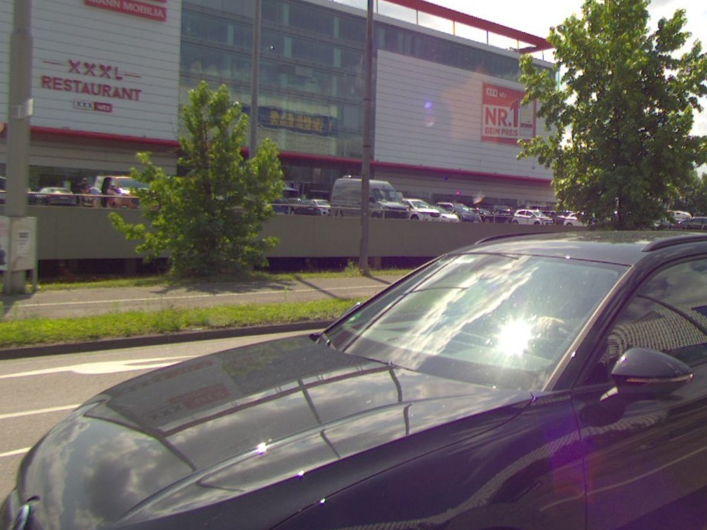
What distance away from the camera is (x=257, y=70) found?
70.6 ft

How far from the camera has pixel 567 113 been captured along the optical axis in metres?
24.0

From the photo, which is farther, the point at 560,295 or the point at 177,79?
the point at 177,79

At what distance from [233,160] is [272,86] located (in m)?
65.2

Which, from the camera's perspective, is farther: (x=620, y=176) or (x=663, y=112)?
(x=663, y=112)

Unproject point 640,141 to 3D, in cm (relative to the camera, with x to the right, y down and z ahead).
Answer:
(1009, -416, 2301)

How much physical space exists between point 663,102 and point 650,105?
0.58 metres

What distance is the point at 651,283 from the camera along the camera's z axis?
296 centimetres

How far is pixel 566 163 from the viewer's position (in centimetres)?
2503

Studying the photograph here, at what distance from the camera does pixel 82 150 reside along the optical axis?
227 ft

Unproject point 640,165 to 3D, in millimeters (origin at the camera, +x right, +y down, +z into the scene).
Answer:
(9806, -3244, 22379)

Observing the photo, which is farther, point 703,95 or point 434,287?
point 703,95

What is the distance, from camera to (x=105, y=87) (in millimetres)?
69942

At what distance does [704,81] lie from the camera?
2236 cm

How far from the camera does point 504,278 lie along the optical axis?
296 centimetres

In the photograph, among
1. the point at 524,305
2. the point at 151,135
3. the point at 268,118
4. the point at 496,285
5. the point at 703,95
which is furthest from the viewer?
the point at 268,118

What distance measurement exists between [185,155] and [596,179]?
15.0 metres

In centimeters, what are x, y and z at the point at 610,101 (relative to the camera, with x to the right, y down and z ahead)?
(887, -541, 2269)

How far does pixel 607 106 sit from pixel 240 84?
60.5m

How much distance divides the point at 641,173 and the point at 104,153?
59216 millimetres

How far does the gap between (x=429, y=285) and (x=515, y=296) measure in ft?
2.37

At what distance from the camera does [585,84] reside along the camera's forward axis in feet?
75.8

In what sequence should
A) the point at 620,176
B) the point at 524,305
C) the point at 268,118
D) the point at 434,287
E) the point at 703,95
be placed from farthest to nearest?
the point at 268,118
the point at 703,95
the point at 620,176
the point at 524,305
the point at 434,287
